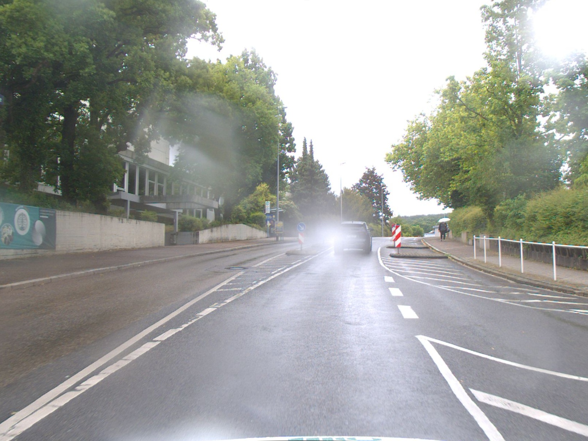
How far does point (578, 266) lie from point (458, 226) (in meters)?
26.6

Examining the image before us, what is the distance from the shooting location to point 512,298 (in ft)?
42.2

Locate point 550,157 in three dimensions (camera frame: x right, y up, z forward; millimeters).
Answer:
(12093, 2837, 27729)

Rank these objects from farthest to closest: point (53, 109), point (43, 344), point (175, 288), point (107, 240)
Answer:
1. point (107, 240)
2. point (53, 109)
3. point (175, 288)
4. point (43, 344)

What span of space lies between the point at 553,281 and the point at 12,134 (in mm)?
16929

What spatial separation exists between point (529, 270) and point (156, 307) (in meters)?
12.3

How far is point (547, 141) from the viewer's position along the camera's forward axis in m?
31.0

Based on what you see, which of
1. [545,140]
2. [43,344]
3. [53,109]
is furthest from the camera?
[545,140]

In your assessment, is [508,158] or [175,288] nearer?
[175,288]

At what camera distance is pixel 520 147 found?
28.5 metres

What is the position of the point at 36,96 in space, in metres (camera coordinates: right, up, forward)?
(-8.27, 3.79, 19.22)

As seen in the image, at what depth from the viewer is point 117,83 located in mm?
21154

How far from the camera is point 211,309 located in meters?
10.5

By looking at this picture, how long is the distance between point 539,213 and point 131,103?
19.6m

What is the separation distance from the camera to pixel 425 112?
57.2 meters

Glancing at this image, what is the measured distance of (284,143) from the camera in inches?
2035

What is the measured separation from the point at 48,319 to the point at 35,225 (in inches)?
519

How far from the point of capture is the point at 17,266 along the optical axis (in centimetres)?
1784

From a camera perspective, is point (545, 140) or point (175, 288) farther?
point (545, 140)

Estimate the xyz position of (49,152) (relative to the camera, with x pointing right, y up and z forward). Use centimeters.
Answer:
(-945, 249, 2311)

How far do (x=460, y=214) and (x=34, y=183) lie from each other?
112 feet

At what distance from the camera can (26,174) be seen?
2278cm

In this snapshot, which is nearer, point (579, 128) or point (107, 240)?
point (579, 128)
